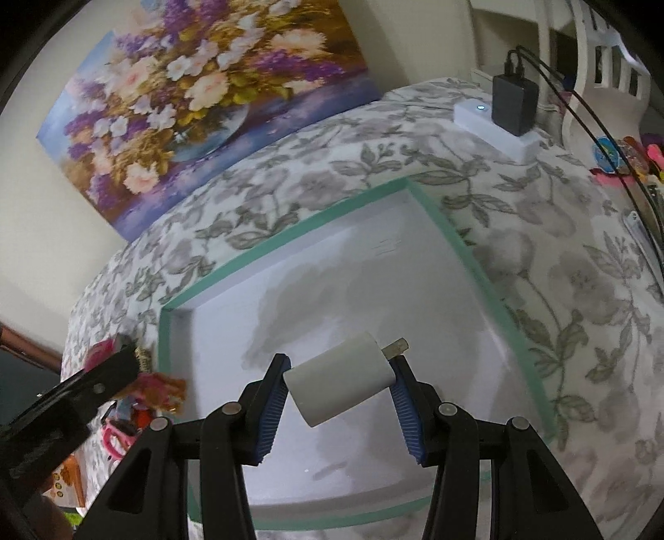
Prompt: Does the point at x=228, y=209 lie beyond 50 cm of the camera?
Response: No

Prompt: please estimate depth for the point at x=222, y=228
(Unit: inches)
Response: 12.1 in from the camera.

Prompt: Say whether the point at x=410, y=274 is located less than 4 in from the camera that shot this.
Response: No

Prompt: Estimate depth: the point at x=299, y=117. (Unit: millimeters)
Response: Maybe 345 mm.

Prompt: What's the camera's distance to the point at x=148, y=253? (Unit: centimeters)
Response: 37.4 cm or so.

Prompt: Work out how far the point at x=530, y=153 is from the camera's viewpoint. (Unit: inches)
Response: Somewhere near 7.8 in.

